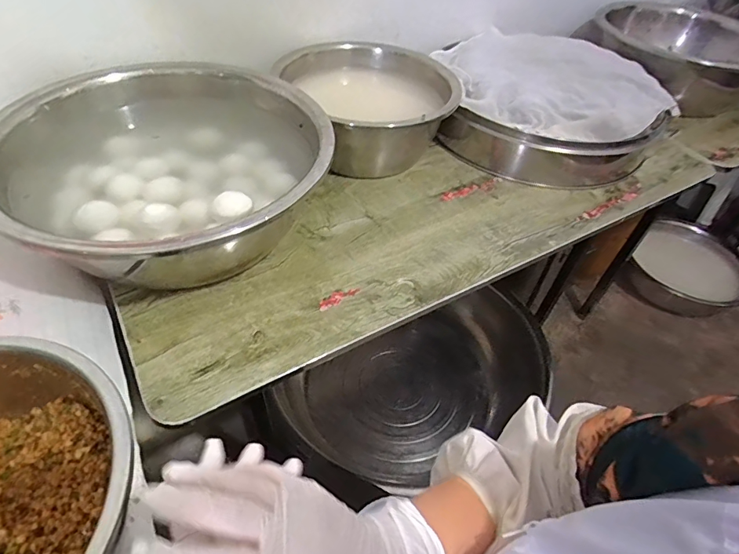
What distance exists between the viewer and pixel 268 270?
0.664 m

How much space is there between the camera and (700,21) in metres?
1.426

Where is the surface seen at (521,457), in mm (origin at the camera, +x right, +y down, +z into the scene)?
(116, 138, 337)

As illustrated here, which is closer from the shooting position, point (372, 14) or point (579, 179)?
point (579, 179)

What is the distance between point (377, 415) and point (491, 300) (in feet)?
1.494

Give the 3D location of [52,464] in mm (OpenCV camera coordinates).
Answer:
(-284, 168, 396)

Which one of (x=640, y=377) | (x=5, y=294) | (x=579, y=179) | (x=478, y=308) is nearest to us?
(x=5, y=294)

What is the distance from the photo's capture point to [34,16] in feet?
2.233

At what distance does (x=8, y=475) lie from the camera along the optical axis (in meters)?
0.398

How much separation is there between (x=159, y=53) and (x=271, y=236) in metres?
0.438

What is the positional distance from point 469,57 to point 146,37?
2.037 ft

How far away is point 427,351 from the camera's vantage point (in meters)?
1.393

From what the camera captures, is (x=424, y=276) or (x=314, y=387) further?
(x=314, y=387)

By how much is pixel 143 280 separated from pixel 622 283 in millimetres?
1705

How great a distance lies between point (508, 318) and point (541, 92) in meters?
0.599

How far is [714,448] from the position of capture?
0.694 ft

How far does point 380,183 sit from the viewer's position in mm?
831

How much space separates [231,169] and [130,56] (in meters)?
0.300

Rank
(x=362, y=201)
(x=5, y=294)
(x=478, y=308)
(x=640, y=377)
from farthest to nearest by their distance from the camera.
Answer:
1. (x=640, y=377)
2. (x=478, y=308)
3. (x=362, y=201)
4. (x=5, y=294)

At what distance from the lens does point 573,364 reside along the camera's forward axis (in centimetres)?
154.0

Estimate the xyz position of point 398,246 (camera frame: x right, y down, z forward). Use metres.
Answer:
(0.048, -0.051, 0.735)

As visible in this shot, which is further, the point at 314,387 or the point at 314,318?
the point at 314,387

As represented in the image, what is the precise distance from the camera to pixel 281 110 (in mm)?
745
